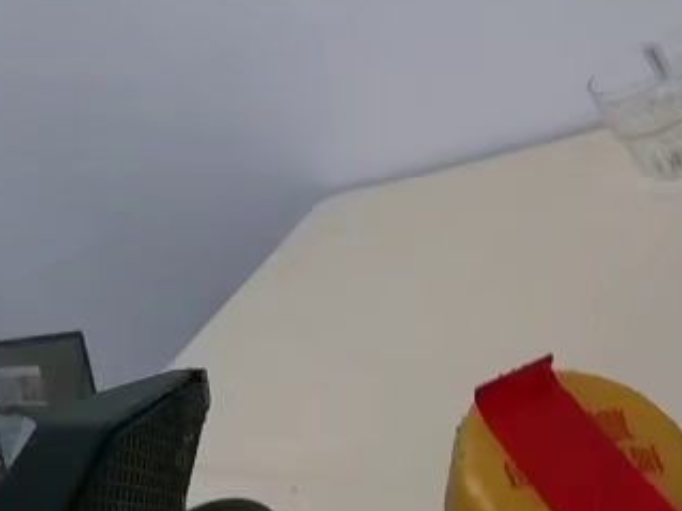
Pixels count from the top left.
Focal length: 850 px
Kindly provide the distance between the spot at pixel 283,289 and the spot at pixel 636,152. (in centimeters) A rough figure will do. 37 cm
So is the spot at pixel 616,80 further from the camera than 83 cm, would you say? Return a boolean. false
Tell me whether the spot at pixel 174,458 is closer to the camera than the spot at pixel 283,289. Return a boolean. true
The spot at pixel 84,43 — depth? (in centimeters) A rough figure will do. About 99 cm.
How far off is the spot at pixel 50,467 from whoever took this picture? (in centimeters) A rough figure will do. The spot at pixel 50,467 sits about 7 cm away.
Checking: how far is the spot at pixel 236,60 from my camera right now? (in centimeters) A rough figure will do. 89 cm or so.
